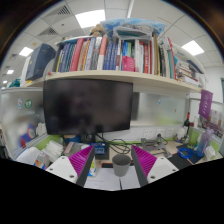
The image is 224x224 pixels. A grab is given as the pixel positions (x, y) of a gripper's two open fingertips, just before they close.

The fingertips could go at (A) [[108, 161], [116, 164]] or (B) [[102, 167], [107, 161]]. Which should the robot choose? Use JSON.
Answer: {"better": "A", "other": "misses"}

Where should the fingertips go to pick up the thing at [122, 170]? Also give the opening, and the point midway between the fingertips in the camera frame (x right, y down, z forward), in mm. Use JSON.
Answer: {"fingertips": [[110, 164], [130, 166]], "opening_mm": 90, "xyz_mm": [37, 242, 333]}

